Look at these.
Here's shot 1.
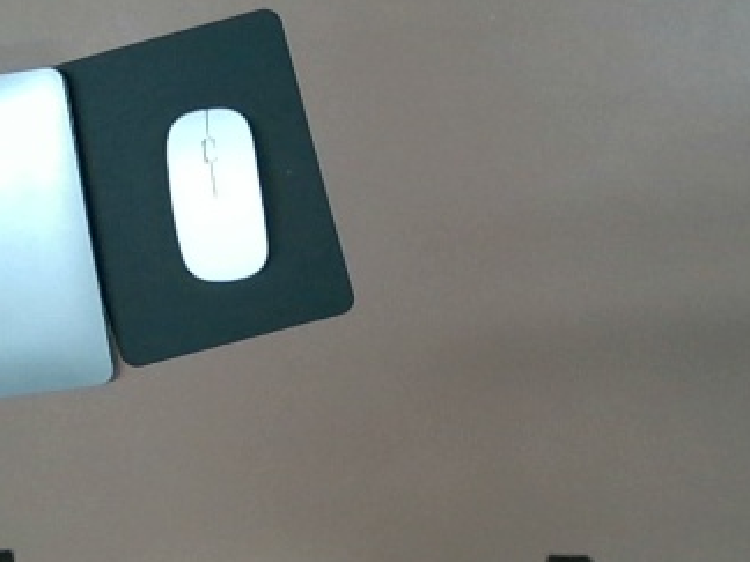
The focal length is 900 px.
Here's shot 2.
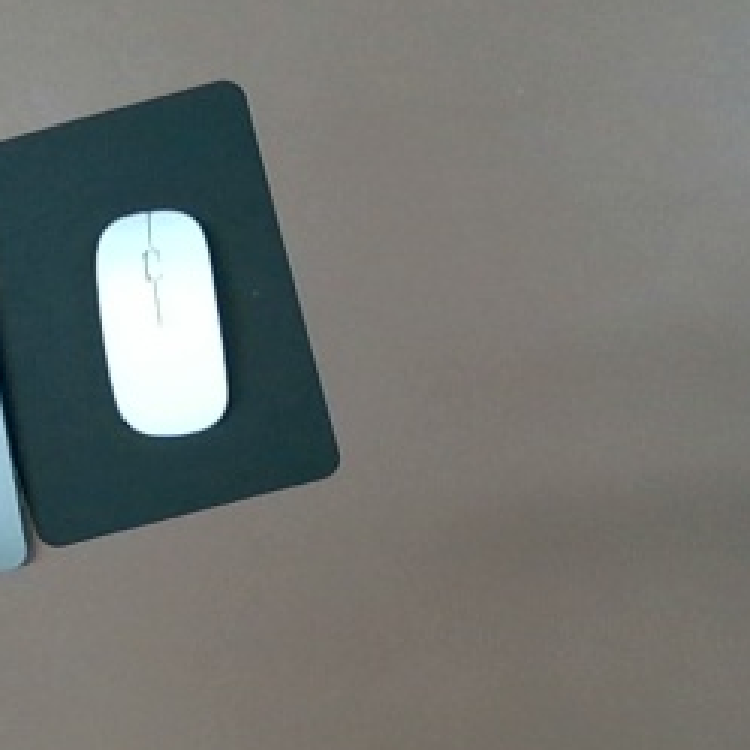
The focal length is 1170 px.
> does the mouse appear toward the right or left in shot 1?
left
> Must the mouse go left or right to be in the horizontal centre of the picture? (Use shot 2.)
right
